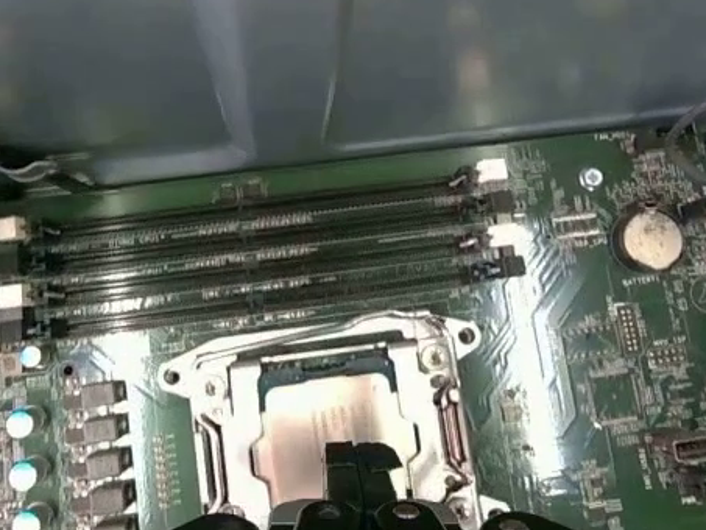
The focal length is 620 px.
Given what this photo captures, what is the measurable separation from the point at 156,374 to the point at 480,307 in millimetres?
105

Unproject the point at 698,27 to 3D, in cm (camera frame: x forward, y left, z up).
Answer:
(14.8, -8.2, 5.7)

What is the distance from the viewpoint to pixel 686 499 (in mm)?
205

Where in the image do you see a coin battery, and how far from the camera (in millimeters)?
[647, 239], 207 millimeters

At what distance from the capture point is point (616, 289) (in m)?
0.210

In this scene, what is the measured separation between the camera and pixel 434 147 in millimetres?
206

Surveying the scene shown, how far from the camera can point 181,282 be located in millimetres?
194

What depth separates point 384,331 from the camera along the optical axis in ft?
0.648

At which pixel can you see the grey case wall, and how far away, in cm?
(136, 8), 10.7 cm

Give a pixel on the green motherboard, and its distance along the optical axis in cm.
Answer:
(602, 354), 20.8 cm

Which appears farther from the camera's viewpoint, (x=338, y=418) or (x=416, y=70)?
(x=338, y=418)

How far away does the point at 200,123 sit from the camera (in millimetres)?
168

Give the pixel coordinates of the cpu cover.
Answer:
(211,432)

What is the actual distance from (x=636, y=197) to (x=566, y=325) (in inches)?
2.02

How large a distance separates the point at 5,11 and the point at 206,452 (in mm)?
133

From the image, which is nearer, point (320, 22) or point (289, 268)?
point (320, 22)

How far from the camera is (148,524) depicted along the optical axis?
0.612 ft

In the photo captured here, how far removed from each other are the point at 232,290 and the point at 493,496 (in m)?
0.104

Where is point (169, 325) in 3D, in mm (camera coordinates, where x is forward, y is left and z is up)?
(193, 58, -19)

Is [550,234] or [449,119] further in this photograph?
[550,234]

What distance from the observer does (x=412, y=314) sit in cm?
19.9
